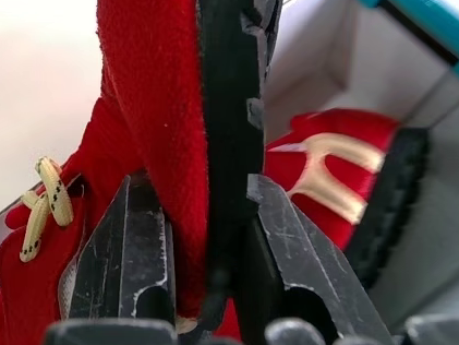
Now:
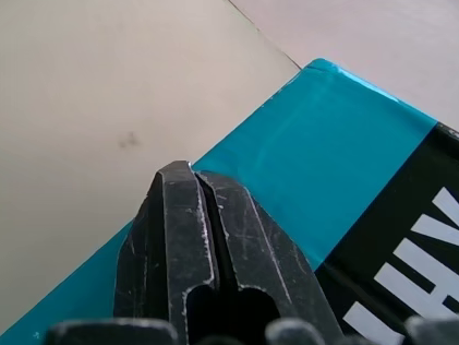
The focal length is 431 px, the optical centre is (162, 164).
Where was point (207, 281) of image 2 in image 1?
on the gripper
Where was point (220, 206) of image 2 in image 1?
on the gripper
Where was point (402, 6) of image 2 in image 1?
out of view
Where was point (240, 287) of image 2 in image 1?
on the gripper
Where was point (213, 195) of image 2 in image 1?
on the gripper
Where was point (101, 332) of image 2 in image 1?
on the gripper
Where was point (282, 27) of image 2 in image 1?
out of view
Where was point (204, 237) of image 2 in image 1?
on the gripper
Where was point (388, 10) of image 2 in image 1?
out of view
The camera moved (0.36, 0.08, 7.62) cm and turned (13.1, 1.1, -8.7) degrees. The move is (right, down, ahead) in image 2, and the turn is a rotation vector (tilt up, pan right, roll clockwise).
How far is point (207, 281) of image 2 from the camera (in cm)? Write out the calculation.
Match in image 1: it moves with the camera, so can't triangulate
Depth ≈ 6.0 cm
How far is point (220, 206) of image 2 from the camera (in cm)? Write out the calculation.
Match in image 1: it moves with the camera, so can't triangulate
Depth ≈ 7.4 cm
